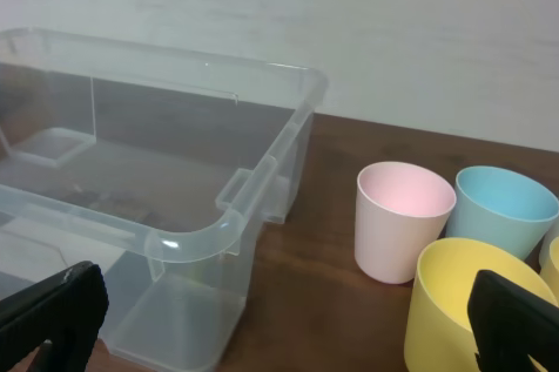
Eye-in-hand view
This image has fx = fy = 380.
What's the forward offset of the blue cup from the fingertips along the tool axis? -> 22.3 cm
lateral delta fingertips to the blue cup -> Right 19.0 cm
